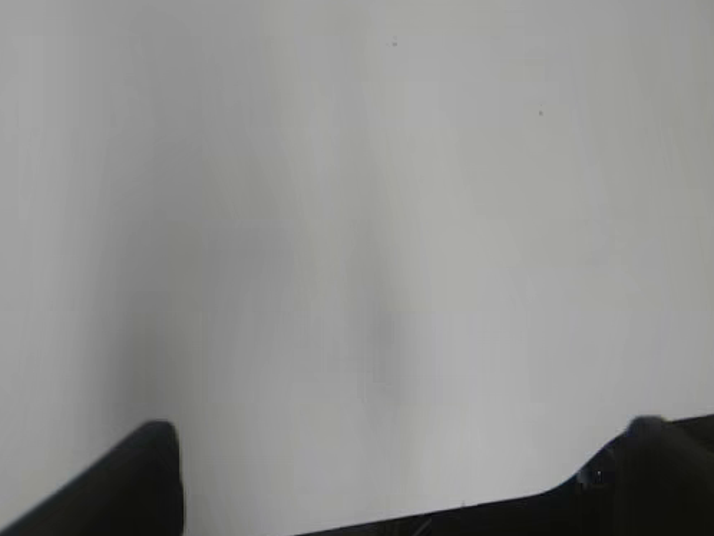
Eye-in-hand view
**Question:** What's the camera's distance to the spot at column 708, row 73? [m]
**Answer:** 0.342 m

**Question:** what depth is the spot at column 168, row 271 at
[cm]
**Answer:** 34.3 cm

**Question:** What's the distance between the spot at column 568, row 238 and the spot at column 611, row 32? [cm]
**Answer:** 10.7 cm

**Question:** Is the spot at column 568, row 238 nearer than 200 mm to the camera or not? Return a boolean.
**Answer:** false

